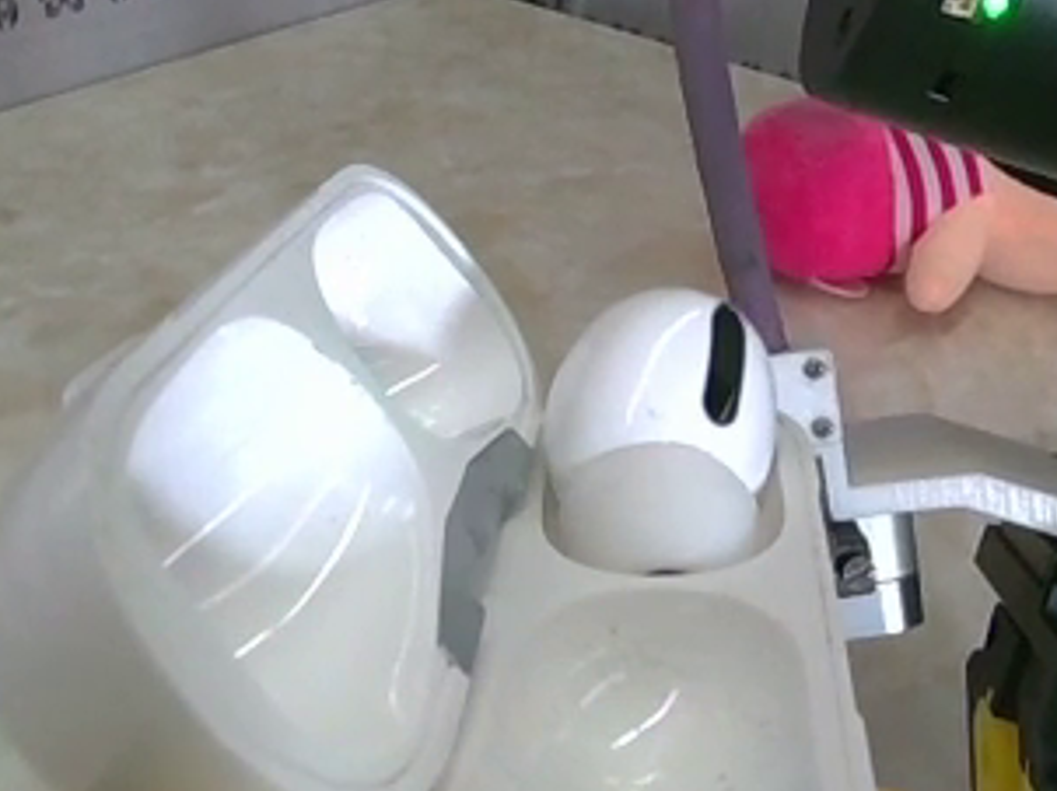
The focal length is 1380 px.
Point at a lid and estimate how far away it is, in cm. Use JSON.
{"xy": [229, 582], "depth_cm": 5.9}
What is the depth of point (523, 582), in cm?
7.9
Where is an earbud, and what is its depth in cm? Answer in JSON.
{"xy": [666, 404], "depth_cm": 8.4}
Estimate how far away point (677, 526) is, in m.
0.081
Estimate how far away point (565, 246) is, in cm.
53.1
